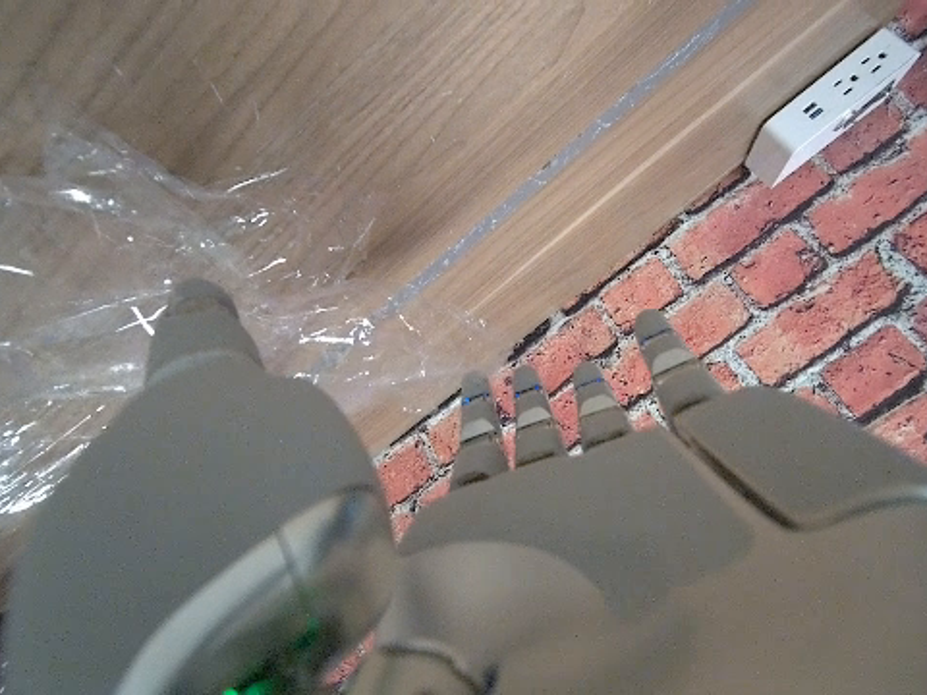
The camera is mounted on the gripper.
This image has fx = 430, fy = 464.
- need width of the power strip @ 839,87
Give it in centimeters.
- approximately 5.2 cm
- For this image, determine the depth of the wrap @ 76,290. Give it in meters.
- approximately 0.181 m
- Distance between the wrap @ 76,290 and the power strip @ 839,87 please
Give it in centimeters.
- approximately 63.6 cm
